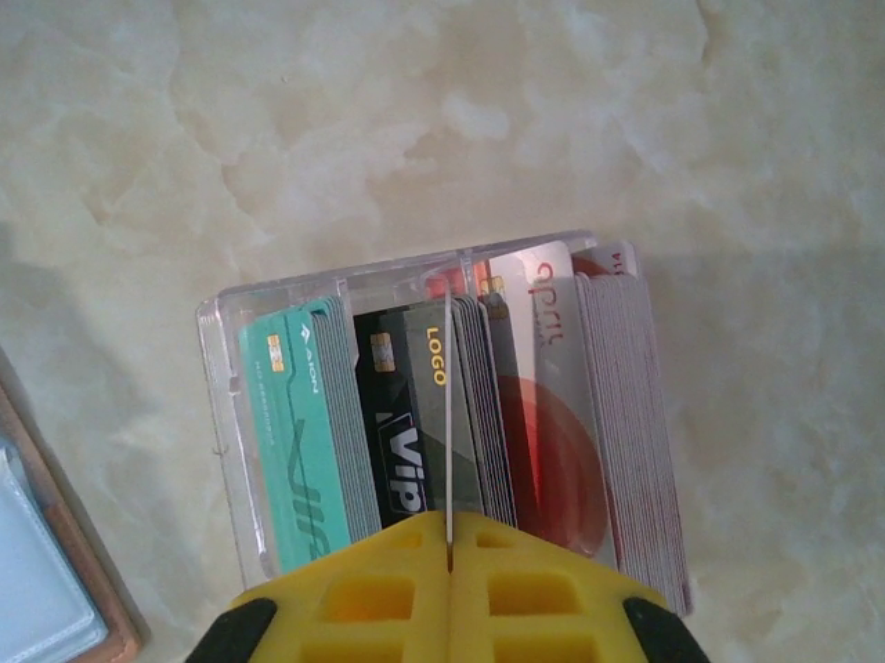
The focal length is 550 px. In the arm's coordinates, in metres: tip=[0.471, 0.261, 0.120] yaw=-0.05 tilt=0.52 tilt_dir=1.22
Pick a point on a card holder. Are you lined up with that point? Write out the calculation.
Card holder: at (50, 622)
Spot straight below the gripper: (409, 474)
Gap right in the image ≈ -0.111 m
Gap up in the image ≈ -0.051 m
Image right, in the arm's axes = (cos(yaw), sin(yaw)) = (cos(-0.05), sin(-0.05)) = (0.999, -0.050)
Image up, in the arm's axes = (-sin(yaw), cos(yaw)) = (0.050, 0.999)
Move = gap right · image right + gap up · image up = -0.111 · (0.999, -0.050) + (-0.051) · (0.050, 0.999) = (-0.113, -0.045) m
Target = tip + move = (0.471, 0.261) + (-0.113, -0.045) = (0.358, 0.216) m
Length of the move = √((-0.113)² + (-0.045)²) = 0.122 m
Lined up (within 0.02 m)? 0.122 ≥ 0.02, so no
